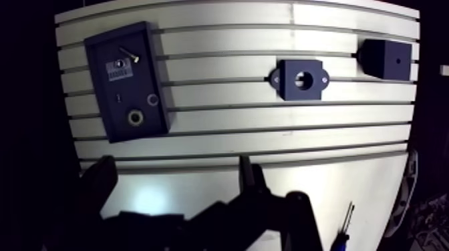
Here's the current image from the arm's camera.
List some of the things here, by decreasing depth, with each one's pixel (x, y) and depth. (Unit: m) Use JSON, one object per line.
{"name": "purple block with hole", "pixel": [293, 80], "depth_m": 0.442}
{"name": "purple block with hole", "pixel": [384, 59], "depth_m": 0.385}

